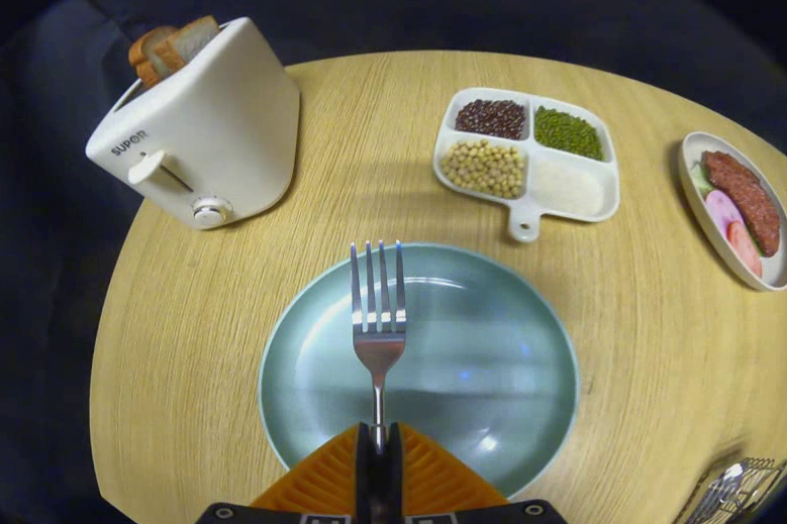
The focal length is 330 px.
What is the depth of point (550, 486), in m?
0.175
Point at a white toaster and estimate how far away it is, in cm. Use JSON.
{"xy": [194, 137], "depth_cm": 17.6}
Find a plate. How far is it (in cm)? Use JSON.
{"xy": [481, 383], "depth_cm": 20.4}
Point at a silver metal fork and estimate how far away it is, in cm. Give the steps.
Location: (378, 357)
Opposite edges: (355, 348), (404, 346)
Size in the image = √((404 − 355)² + (348 − 346)²) = 49 px
Physical size ≈ 2.3 cm
Depth = focal length × physical size ÷ size in the image = 330 × 2.3 ÷ 49 = 15.5 cm
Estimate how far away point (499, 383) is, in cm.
20.0
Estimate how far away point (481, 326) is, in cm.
21.3
